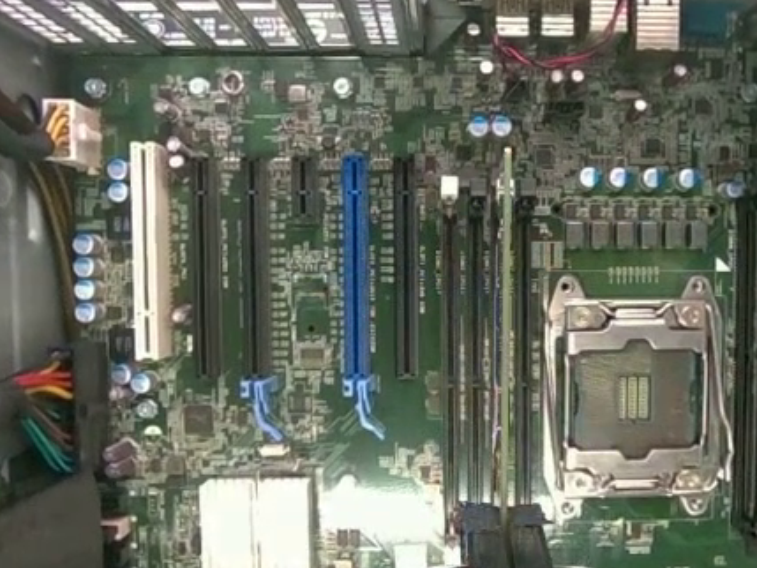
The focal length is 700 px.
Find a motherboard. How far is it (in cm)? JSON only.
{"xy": [394, 295], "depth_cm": 29.2}
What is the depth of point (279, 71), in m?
0.29
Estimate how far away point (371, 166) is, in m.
0.29
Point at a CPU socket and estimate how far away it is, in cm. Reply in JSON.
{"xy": [637, 424], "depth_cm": 29.6}
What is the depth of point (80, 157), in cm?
26.7
